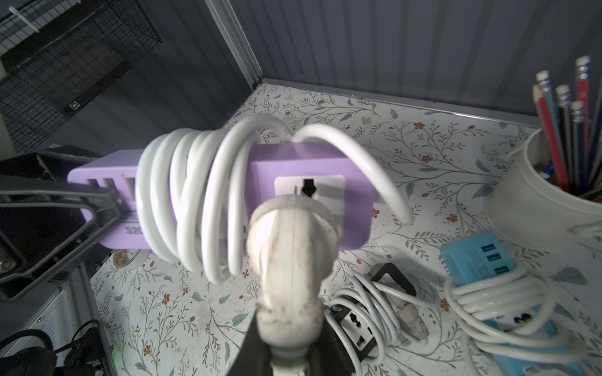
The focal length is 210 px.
Work out how far the power strip at <277, 165> is from the camera's viewpoint.
1. 9.6cm 2. 16.0cm
1.
Work out how far point <354, 73> is from the camera's viewpoint.
1. 51.3cm 2. 100.6cm 3. 26.2cm 4. 197.0cm
1.
Work out how far point <501, 174> is from the camera's viewpoint.
1. 16.5cm 2. 31.4cm
2.
Work out how far point <164, 310> is from the camera's viewpoint.
1. 40.8cm 2. 81.6cm 3. 57.7cm 4. 115.5cm
1.
